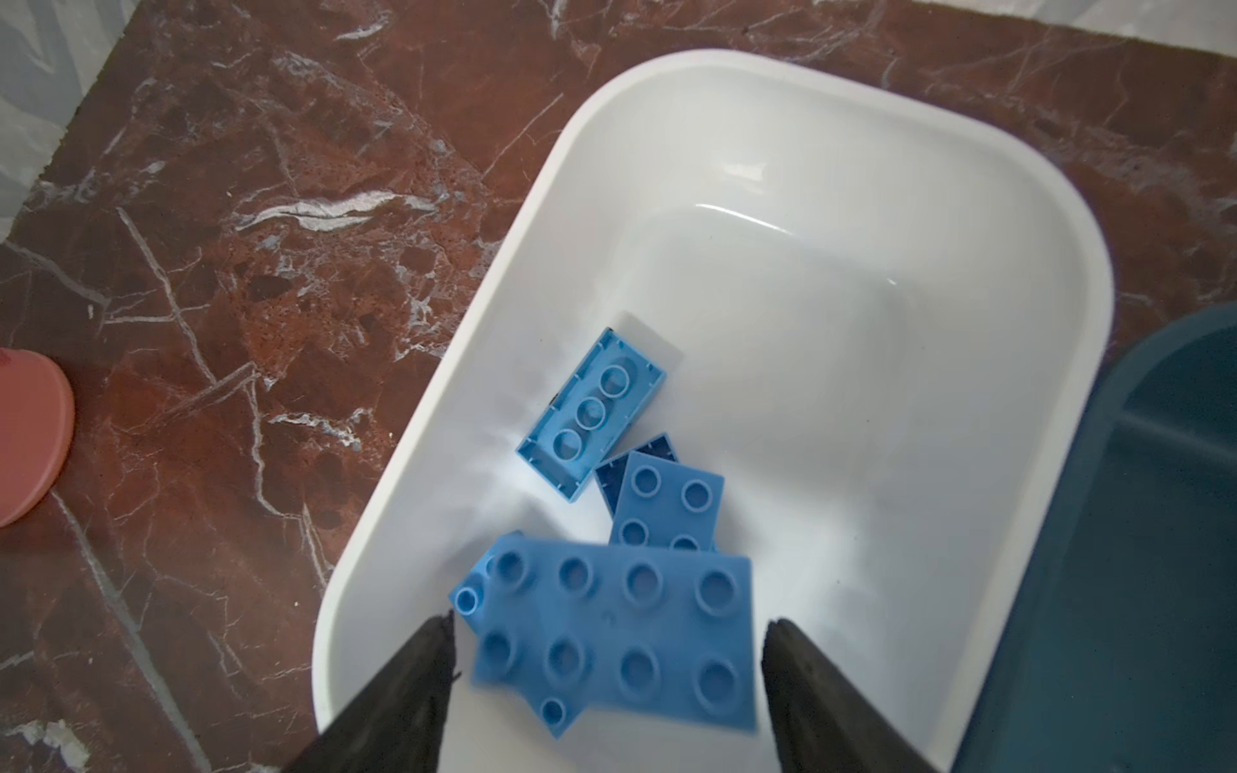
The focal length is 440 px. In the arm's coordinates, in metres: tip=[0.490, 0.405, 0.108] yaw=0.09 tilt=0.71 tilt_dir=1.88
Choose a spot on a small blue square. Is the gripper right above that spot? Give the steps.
Small blue square: pixel (670, 509)
Going straight down, the gripper lands at: (643, 572)
Gap right in the picture ≈ 0.013 m
Gap up in the picture ≈ 0.025 m
Picture right, in the arm's axes = (cos(yaw), sin(yaw)) = (cos(0.09), sin(0.09)) = (0.996, 0.090)
Picture up, in the arm's axes = (-sin(yaw), cos(yaw)) = (-0.090, 0.996)
Move = gap right · picture right + gap up · picture up = 0.013 · (0.996, 0.090) + 0.025 · (-0.090, 0.996) = (0.011, 0.026) m
New position = tip + move = (0.490, 0.405) + (0.011, 0.026) = (0.501, 0.431) m
Length of the move = √(0.011² + 0.026²) = 0.028 m
Lined up (within 0.02 m)? 0.028 ≥ 0.02, so no
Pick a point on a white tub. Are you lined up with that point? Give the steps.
White tub: pixel (737, 74)
Going straight down, the gripper lands at: (643, 572)
Gap right in the picture ≈ 0.039 m
Gap up in the picture ≈ 0.154 m
Picture right, in the arm's axes = (cos(yaw), sin(yaw)) = (cos(0.09), sin(0.09)) = (0.996, 0.090)
Picture up, in the arm's axes = (-sin(yaw), cos(yaw)) = (-0.090, 0.996)
Move = gap right · picture right + gap up · picture up = 0.039 · (0.996, 0.090) + 0.154 · (-0.090, 0.996) = (0.025, 0.157) m
New position = tip + move = (0.490, 0.405) + (0.025, 0.157) = (0.515, 0.562) m
Length of the move = √(0.025² + 0.157²) = 0.159 m
Lined up (within 0.02 m)? 0.159 ≥ 0.02, so no
